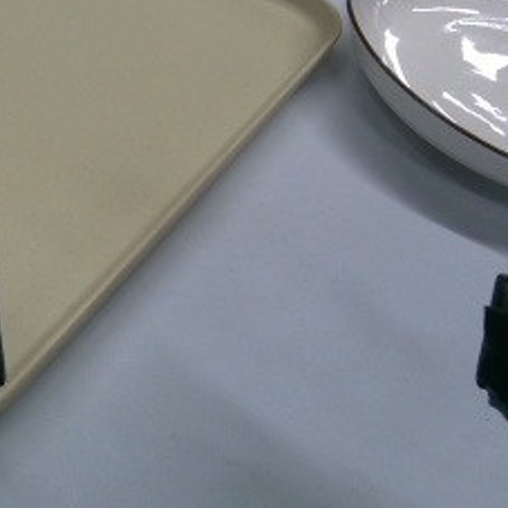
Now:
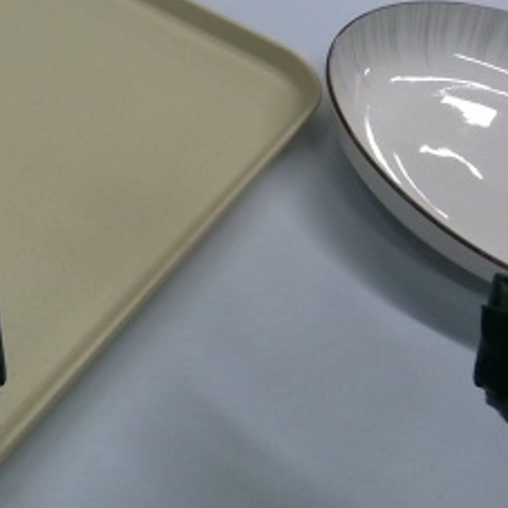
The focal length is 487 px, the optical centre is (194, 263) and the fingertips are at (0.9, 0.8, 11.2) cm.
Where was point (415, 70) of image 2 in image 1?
[429, 2]
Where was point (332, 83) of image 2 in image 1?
[353, 12]
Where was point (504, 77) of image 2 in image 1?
out of view
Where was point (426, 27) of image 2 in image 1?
out of view
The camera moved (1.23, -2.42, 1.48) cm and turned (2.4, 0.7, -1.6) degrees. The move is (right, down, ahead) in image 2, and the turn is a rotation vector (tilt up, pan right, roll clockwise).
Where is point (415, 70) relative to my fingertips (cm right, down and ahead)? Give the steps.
Match in image 1: (429, 2)
Lens distortion: small
With the camera's turn undone = (429, 2) rotated by (-2.4, -0.7, 1.6) degrees = (424, 35)
Parallax in y = 35 - 70 = -35 px
Pixels from centre = 35 - 263 = -228 px
Depth = (focal length · move down - pixels from centre · move ahead) / parallax = (487 · (-2.42) - (-228) · 1.48) / (-35) = (-1178.54 - (-337.44)) / (-35) = -841.1 / (-35) = 24.0 cm
Right of the camera = (x - centre x) · depth / focal length = (415 - 194) · 24.0 / 487 = 10.9 cm
Down from the camera = (y - centre y) · depth / focal length = (70 - 263) · 24.0 / 487 = -9.5 cm
From the fingertips = (right, down, depth) - fingertips = (10.9, -9.5, 24.0) - (0.9, 0.8, 11.2) = (10.0, -10.3, 12.8) cm
Between the fingers? no
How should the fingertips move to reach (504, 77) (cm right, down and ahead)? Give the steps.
Match in image 1: out of view, so can't triangulate
Depth ≈ 25.3 cm
Right of the camera ≈ 16.3 cm
Down from the camera ≈ -9.8 cm
From the fingertips = (right, down, depth) - fingertips = (16.3, -9.8, 25.3) - (0.9, 0.8, 11.2) = (15.4, -10.6, 14.1) cm
Between the fingers? no
